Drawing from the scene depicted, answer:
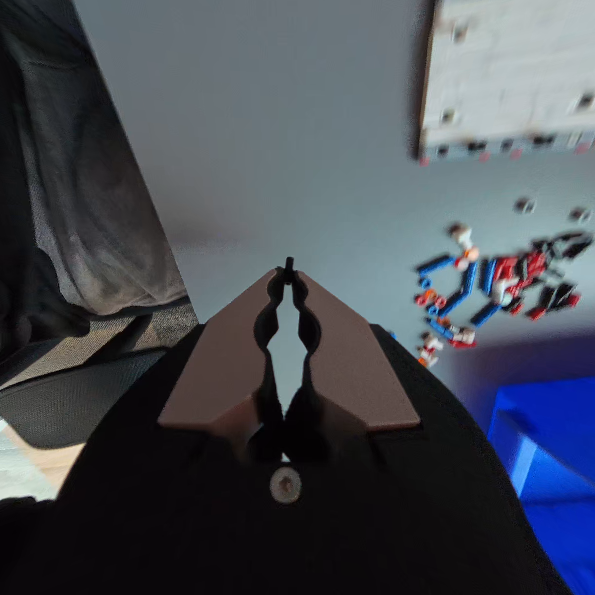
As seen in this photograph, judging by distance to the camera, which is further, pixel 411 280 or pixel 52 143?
pixel 52 143

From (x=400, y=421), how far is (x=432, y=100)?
0.163 metres

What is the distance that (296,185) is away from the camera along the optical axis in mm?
168

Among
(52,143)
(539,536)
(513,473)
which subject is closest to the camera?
(513,473)

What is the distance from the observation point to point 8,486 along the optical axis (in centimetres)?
144.7

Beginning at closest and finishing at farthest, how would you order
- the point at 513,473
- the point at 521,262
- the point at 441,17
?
the point at 441,17, the point at 521,262, the point at 513,473

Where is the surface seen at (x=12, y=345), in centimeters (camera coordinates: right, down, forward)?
(-33.0, 5.6, 29.7)

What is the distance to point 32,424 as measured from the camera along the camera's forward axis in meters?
0.298

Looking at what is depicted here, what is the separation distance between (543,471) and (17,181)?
591mm

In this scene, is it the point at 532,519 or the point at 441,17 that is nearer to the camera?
the point at 441,17

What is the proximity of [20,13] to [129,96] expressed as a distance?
0.220 meters

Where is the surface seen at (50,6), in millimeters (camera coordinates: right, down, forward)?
(-220, -259, 234)

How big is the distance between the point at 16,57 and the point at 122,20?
19.7 centimetres

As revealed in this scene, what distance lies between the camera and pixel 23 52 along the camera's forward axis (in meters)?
0.229

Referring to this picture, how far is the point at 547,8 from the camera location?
12.6 centimetres

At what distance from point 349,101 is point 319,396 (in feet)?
0.520

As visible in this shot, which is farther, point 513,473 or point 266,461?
point 513,473

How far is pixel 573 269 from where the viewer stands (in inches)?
7.69

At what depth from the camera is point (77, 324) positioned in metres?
0.347

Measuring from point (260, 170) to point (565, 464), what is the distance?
0.856 feet

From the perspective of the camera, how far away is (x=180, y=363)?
79 millimetres

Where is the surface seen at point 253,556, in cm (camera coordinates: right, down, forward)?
(-0.7, 4.0, 4.1)

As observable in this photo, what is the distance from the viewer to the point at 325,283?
0.197 m
